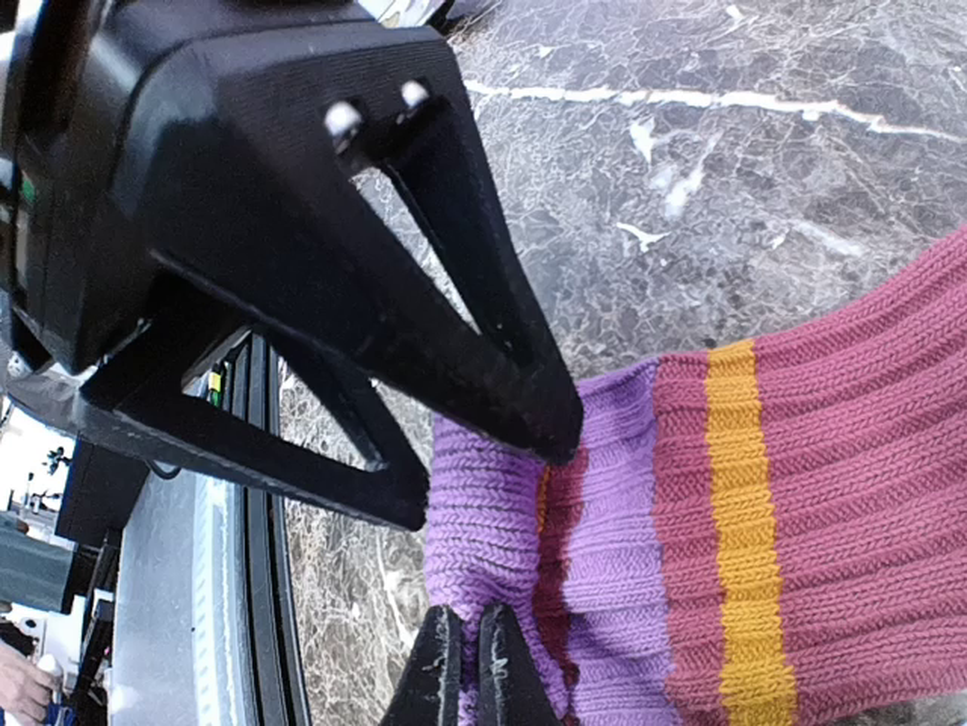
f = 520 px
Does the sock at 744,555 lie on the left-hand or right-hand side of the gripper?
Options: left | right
right
